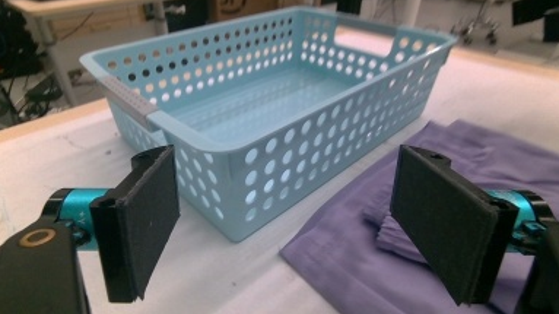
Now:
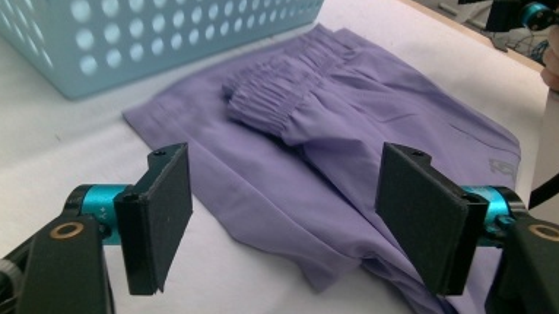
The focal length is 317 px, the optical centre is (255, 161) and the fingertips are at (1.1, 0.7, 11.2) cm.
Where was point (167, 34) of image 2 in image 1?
[306, 172]
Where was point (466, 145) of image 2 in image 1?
out of view
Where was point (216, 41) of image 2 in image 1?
[342, 162]
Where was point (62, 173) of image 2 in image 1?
out of view
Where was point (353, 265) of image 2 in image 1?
out of view
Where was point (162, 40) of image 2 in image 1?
[303, 177]
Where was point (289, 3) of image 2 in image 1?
[400, 110]
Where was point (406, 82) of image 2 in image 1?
[556, 176]
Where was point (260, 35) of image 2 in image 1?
[376, 144]
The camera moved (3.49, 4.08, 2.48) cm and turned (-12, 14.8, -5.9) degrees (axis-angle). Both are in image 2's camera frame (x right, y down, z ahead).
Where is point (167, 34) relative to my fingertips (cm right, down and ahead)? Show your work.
Match in image 1: (306, 172)
Lens distortion: small
With the camera's turn undone = (306, 172) rotated by (12, -14.8, 5.9) degrees = (226, 106)
Parallax in y = 106 - 34 = 72 px
Pixels from centre = 106 - 161 = -55 px
Depth = (focal length * move down - pixels from centre * move ahead) / parallax = (317 * 4.08 - (-55) * 2.48) / 72 = (1293.36 - (-136.4)) / 72 = 1429.76 / 72 = 19.9 cm
Right of the camera = (x - centre x) * depth / focal length = (167 - 255) * 19.9 / 317 = -5.5 cm
Down from the camera = (y - centre y) * depth / focal length = (34 - 161) * 19.9 / 317 = -8.0 cm
Offset = (right, down, depth) - fingertips = (-5.5, -8.0, 19.9) - (1.1, 0.7, 11.2) = (-6.6, -8.7, 8.7) cm
Is that point where the fingertips would close? no
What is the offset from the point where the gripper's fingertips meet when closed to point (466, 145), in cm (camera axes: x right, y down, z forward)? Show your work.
Match in image 1: out of view, so can't triangulate
Depth: about 23.7 cm
Right of the camera = (x - centre x) * depth / focal length = (466 - 255) * 23.7 / 317 = 15.8 cm
Down from the camera = (y - centre y) * depth / focal length = (145 - 161) * 23.7 / 317 = -1.2 cm
Offset = (right, down, depth) - fingertips = (15.8, -1.2, 23.7) - (1.1, 0.7, 11.2) = (14.7, -1.9, 12.5) cm
Is that point where the fingertips would close? no
